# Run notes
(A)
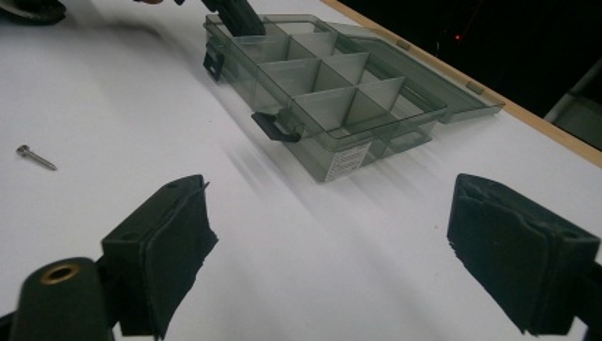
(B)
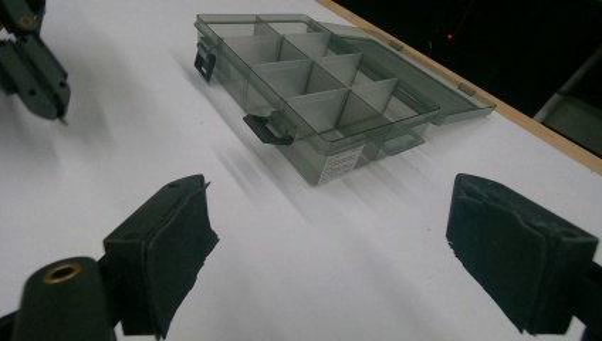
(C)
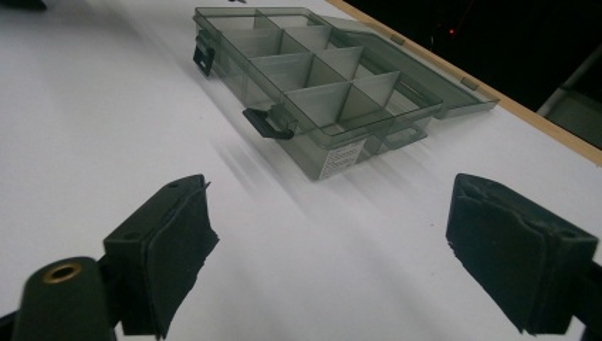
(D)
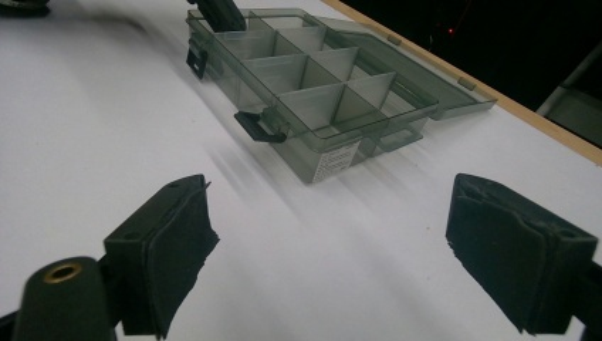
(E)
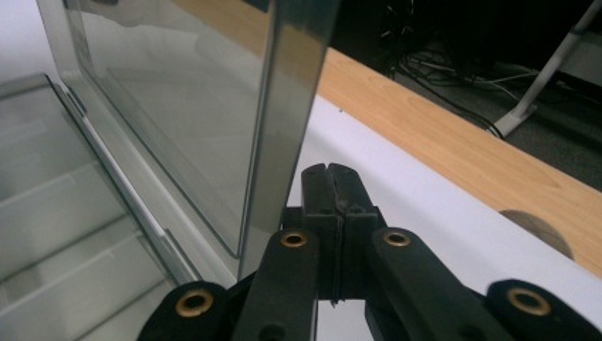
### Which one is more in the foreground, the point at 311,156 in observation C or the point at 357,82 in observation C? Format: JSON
{"estimate": "point at 311,156 in observation C"}

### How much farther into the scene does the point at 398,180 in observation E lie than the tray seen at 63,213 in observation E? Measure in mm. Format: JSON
{"estimate_mm": 58}

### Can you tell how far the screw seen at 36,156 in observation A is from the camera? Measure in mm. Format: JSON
{"estimate_mm": 182}

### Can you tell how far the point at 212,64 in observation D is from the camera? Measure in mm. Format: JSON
{"estimate_mm": 257}

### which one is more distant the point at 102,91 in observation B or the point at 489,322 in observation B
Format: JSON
{"estimate": "point at 102,91 in observation B"}

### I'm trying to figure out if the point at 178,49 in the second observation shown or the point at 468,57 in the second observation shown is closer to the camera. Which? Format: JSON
{"estimate": "point at 178,49 in the second observation shown"}

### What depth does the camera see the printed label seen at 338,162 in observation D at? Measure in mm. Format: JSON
{"estimate_mm": 209}

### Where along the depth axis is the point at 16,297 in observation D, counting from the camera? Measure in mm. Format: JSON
{"estimate_mm": 115}

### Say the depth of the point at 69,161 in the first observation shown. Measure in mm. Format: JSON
{"estimate_mm": 187}

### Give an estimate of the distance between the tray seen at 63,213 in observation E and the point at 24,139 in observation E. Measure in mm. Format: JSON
{"estimate_mm": 50}

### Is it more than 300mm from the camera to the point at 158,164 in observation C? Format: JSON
{"estimate": false}

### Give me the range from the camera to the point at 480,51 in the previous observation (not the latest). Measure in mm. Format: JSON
{"estimate_mm": 1591}

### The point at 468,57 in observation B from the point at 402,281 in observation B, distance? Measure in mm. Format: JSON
{"estimate_mm": 1842}

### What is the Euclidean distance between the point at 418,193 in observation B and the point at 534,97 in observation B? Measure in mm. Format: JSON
{"estimate_mm": 1591}

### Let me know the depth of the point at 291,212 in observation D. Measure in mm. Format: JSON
{"estimate_mm": 191}

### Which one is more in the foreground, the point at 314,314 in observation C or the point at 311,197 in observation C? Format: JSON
{"estimate": "point at 314,314 in observation C"}

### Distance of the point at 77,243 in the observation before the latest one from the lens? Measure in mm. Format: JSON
{"estimate_mm": 150}

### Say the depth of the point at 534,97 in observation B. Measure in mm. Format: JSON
{"estimate_mm": 1423}

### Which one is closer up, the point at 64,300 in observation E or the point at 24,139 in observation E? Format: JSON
{"estimate": "point at 64,300 in observation E"}

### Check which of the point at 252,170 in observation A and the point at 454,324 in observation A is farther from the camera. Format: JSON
{"estimate": "point at 252,170 in observation A"}

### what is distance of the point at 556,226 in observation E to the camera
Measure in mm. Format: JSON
{"estimate_mm": 206}

